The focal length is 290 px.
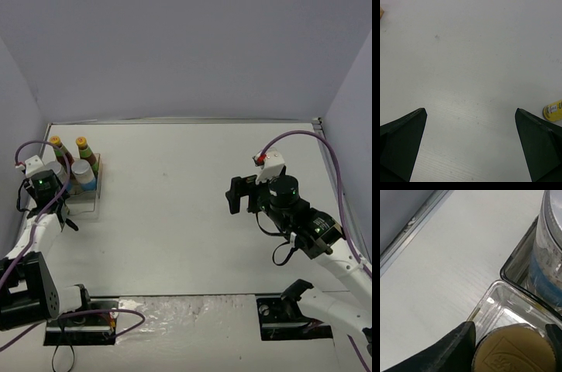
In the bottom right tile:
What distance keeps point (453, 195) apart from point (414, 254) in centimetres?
6.8

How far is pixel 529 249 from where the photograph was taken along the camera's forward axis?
196 millimetres

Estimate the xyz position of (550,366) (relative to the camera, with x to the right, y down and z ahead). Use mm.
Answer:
(28, 30, 97)

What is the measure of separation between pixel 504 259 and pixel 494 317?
5.4 cm

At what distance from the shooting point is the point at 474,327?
15.1 cm

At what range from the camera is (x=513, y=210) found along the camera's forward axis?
0.274m

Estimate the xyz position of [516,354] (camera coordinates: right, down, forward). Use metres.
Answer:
(0.016, 0.026, 0.100)

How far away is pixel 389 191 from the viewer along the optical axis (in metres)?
0.284

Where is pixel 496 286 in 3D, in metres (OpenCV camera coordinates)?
(0.018, 0.004, 0.197)

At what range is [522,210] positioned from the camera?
0.896ft

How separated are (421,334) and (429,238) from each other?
89 millimetres

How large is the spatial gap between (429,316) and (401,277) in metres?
0.045

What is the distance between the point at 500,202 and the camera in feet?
0.913

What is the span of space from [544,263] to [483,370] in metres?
0.067

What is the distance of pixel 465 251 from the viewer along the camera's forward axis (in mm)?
271

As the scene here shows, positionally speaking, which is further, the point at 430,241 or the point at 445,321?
the point at 430,241

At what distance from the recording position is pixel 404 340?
0.847ft

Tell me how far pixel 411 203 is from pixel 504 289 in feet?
0.541

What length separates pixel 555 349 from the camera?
0.341 feet
